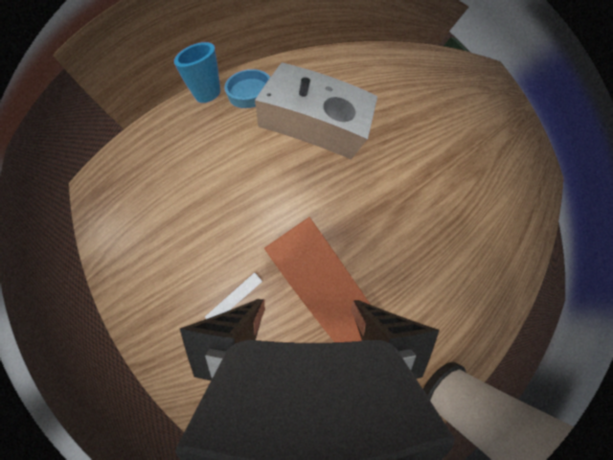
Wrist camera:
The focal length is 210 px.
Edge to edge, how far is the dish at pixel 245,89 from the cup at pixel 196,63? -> Around 1.0 centimeters
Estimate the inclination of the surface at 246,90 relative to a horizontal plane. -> Around 0 deg
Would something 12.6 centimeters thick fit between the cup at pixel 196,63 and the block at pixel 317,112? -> No
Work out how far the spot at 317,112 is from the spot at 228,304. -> Around 21.3 centimeters
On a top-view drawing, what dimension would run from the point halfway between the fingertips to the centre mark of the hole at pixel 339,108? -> Around 18.6 centimeters
